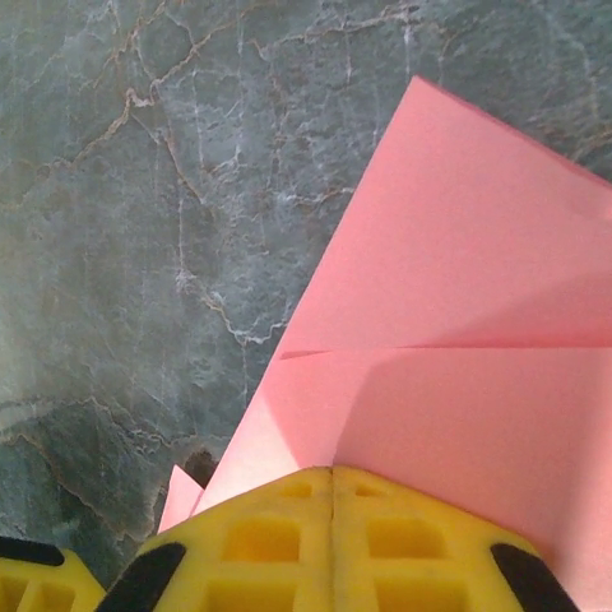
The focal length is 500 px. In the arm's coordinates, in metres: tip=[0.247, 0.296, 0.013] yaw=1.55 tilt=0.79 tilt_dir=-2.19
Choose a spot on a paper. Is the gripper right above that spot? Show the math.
Paper: at (509, 343)
Spot straight below the gripper: (339, 489)
Gap right in the picture ~ 0.032 m
Gap up in the picture ~ 0.030 m
Picture right, in the arm's axes = (cos(yaw), sin(yaw)) = (cos(1.55), sin(1.55)) = (0.021, 1.000)
Picture up, in the arm's axes = (-sin(yaw), cos(yaw)) = (-1.000, 0.021)
Move = gap right * picture right + gap up * picture up = 0.032 * (0.021, 1.000) + 0.030 * (-1.000, 0.021) = (-0.029, 0.033) m
Target = tip + move = (0.247, 0.296) + (-0.029, 0.033) = (0.218, 0.329) m
Distance to move = sqrt((-0.029)**2 + 0.033**2) = 0.044 m
Lined up (within 0.02 m)? 0.044 >= 0.02, so no
